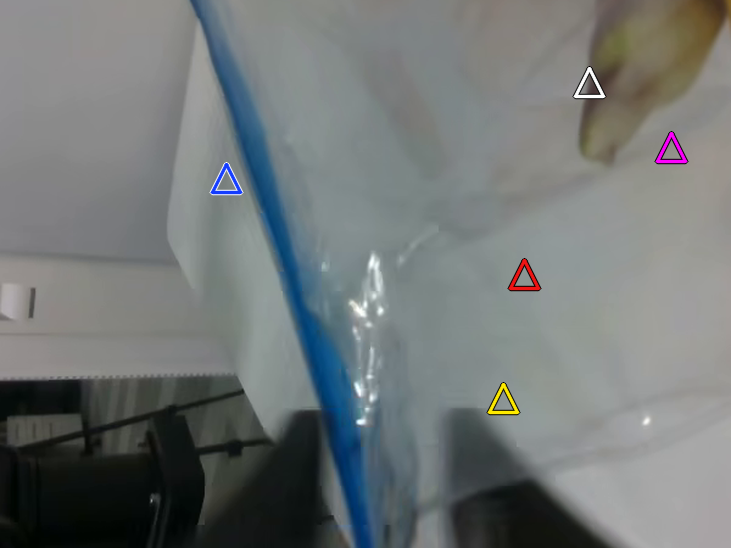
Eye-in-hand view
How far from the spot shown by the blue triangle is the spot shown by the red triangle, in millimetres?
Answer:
438 millimeters
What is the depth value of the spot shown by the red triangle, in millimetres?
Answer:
321 millimeters
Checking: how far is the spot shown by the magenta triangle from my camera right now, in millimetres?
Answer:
260 millimeters
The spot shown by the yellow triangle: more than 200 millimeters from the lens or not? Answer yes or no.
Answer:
yes
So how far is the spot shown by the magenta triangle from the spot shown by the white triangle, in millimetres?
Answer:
49 millimeters
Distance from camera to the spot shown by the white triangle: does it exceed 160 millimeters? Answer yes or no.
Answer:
yes
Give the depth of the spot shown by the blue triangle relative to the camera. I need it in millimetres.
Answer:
699 millimeters
